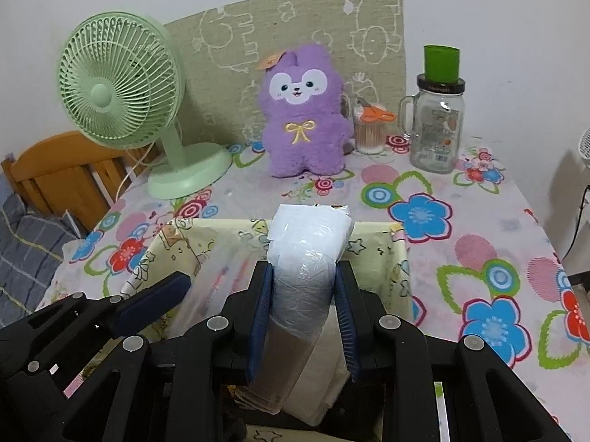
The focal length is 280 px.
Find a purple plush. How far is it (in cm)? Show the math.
Pixel: (305, 133)
Endpoints: (264, 114), (340, 107)
Span in the image = √((340 - 264)² + (114 - 107)²) = 76 px
Physical span ≈ 11.8 cm
Depth = focal length × physical span / span in the image = 280 × 11.8 / 76 = 43.5 cm
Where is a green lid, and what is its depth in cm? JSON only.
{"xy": [441, 59], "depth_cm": 30.2}
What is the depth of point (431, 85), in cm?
32.6
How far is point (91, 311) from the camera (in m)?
0.10
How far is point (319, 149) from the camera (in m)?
0.41
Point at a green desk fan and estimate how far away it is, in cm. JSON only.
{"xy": [121, 77], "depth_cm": 27.8}
